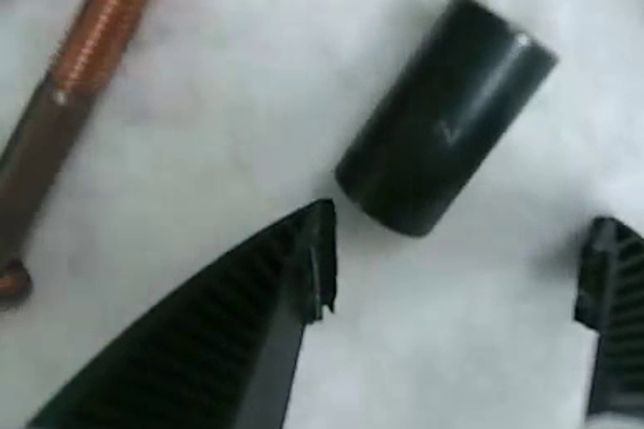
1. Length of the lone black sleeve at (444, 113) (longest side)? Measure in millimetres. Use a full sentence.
The longest visible dimension of the lone black sleeve at (444, 113) is 38 mm.
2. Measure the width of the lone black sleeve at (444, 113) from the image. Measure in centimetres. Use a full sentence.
The width across the lone black sleeve at (444, 113) works out to 1.9 cm.
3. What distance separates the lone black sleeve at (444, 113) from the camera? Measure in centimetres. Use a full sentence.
The distance between the lens and the lone black sleeve at (444, 113) is 11.7 cm.
